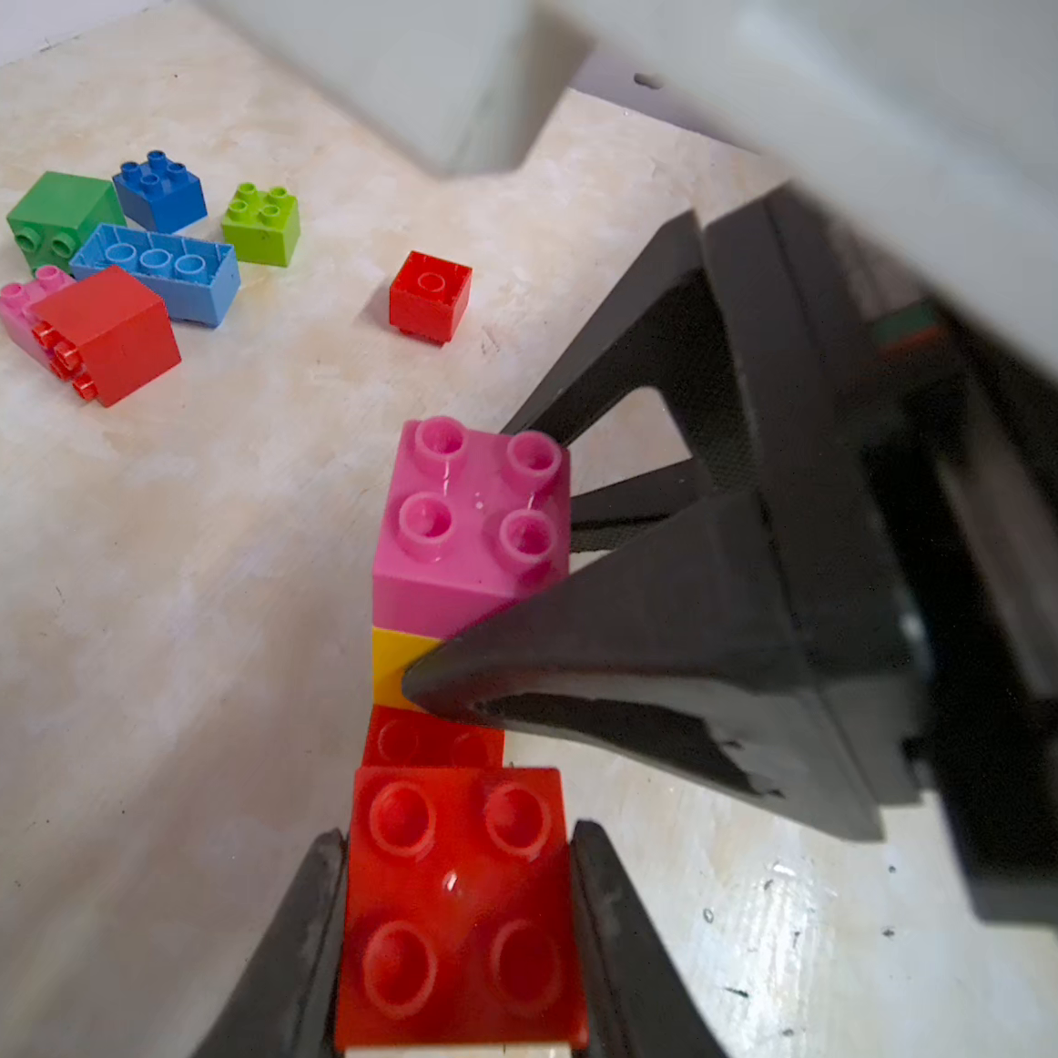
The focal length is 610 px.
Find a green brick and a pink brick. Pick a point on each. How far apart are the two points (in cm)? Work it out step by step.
Green brick: pixel (66, 207), depth ≈ 27.9 cm
Pink brick: pixel (473, 529), depth ≈ 10.2 cm
Difference in the image plane ≈ 22.4 cm
Depth difference = 27.9 - 10.2 = 17.7 cm
Straight-line distance = sqrt(difference in the image plane^2 + depth difference^2) = sqrt(22.4^2 + 17.7^2) = 28.5 cm
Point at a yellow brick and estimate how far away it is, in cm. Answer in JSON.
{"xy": [400, 650], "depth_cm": 11.1}
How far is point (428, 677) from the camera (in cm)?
10.9
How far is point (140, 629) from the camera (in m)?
0.206
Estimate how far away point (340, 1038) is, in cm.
7.5
